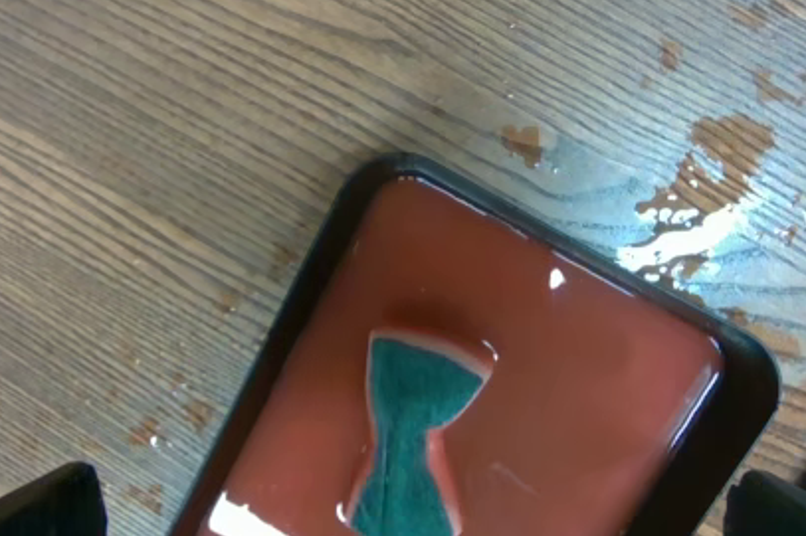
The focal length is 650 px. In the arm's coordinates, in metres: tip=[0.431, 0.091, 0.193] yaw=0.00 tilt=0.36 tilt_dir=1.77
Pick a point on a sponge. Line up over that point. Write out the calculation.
Sponge: pixel (428, 370)
Spot straight below the gripper: (446, 305)
Error right in the picture ≈ -0.006 m
Error up in the picture ≈ -0.023 m
Picture right, in the arm's axes = (cos(yaw), sin(yaw)) = (cos(0.00), sin(0.00)) = (1.000, 0.000)
Picture up, in the arm's axes = (-sin(yaw), cos(yaw)) = (0.000, 1.000)
Move = error right × picture right + error up × picture up = -0.006 × (1.000, 0.000) + (-0.023) × (0.000, 1.000) = (-0.006, -0.023) m
New position = tip + move = (0.431, 0.091) + (-0.006, -0.023) = (0.425, 0.068) m
Distance to move = √((-0.006)² + (-0.023)²) = 0.024 m
Lined up to begin with (within 0.02 m)? 0.024 ≥ 0.02, so no
